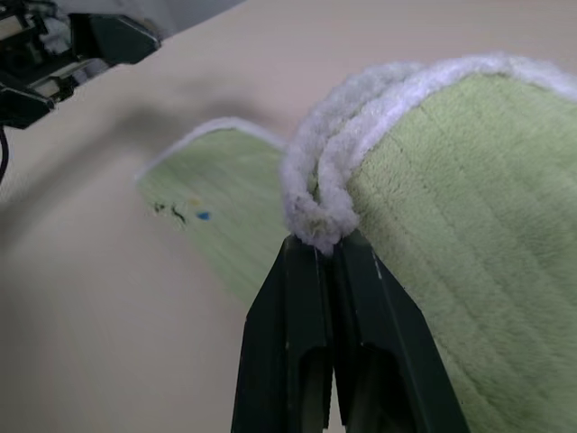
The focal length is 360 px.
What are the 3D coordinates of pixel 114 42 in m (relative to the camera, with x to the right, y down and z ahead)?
(-0.099, -0.102, 0.207)

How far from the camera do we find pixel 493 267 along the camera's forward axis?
92 millimetres

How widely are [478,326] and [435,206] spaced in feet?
0.109

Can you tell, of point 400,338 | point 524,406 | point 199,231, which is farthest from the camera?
point 199,231

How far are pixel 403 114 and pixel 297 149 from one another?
34 millimetres

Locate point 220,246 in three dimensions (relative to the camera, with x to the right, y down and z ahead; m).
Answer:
(-0.040, 0.019, 0.228)

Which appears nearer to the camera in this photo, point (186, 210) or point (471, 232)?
point (471, 232)

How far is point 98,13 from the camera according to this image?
0.205 meters

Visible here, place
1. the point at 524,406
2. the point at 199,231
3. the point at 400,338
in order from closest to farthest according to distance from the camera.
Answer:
the point at 400,338
the point at 524,406
the point at 199,231

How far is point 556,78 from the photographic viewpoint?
0.335 feet

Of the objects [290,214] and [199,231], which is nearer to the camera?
[290,214]

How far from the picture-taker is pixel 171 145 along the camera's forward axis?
0.331 metres

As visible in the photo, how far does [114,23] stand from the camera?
20.1 cm

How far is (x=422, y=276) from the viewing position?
94 mm

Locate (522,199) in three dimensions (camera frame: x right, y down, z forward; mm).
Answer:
(65, -4, 96)

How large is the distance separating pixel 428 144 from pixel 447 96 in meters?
0.015

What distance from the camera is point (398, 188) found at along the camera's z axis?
10.2 centimetres

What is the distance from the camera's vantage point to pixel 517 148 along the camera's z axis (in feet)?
0.327

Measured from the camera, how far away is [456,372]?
0.087 metres

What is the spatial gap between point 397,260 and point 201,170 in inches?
8.85

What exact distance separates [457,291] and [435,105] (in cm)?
5.3

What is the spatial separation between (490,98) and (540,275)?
0.051 m
